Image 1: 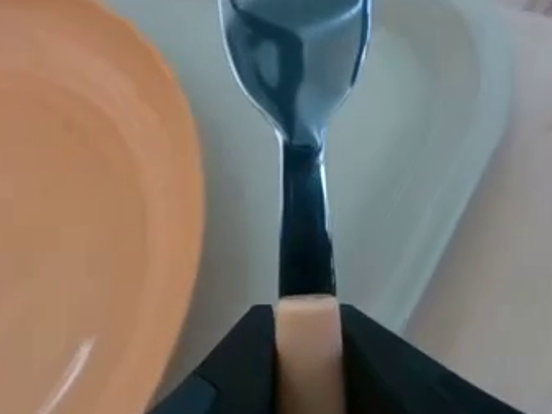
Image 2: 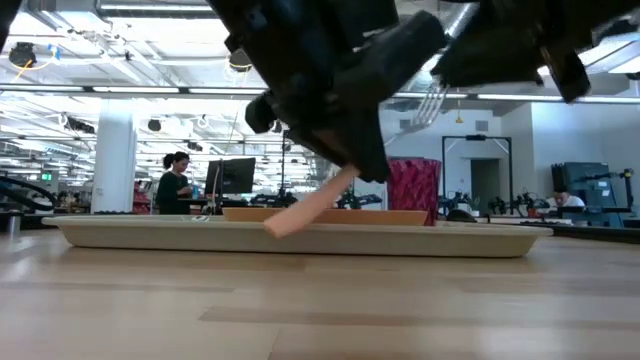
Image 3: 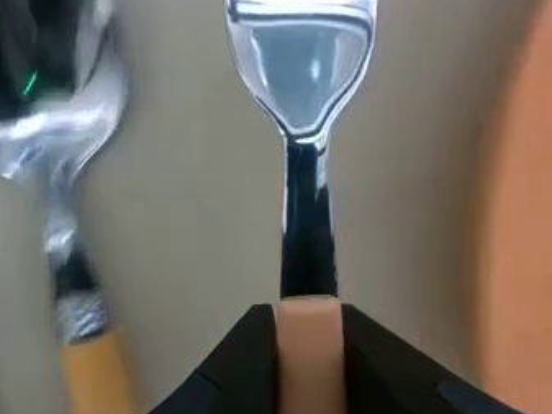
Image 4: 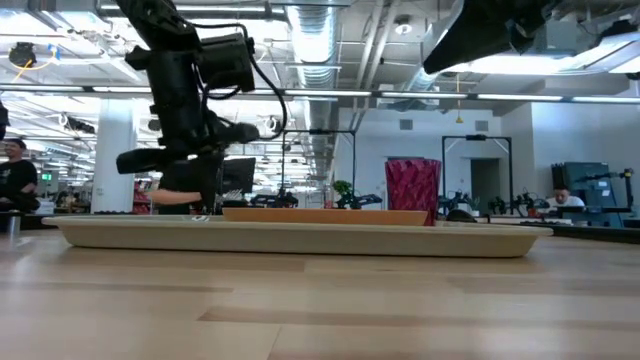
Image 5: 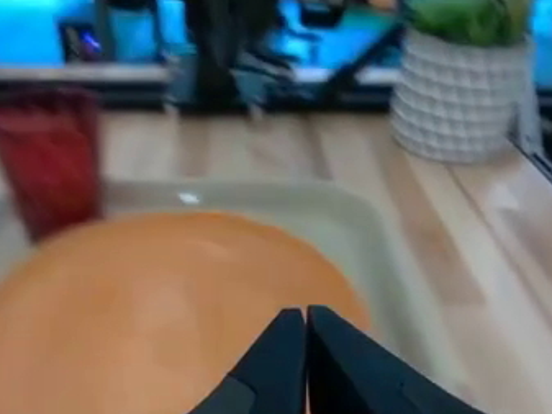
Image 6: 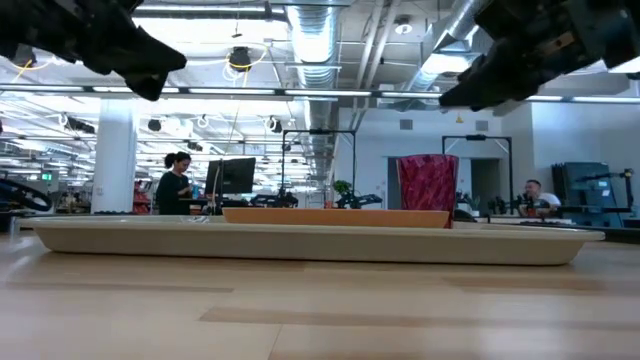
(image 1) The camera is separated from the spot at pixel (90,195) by 19.6 cm.
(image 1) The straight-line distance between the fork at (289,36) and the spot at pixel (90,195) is 11.6 cm.
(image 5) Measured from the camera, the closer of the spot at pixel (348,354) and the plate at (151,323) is the spot at pixel (348,354).
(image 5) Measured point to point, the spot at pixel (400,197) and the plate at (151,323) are 28.3 cm apart.
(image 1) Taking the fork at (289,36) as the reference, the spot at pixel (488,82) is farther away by 8.5 cm.
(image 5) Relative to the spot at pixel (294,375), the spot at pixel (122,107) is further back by 61.8 cm.
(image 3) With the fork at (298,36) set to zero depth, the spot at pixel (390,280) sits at 5.1 cm.
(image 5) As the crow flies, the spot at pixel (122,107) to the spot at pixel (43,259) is 35.2 cm.
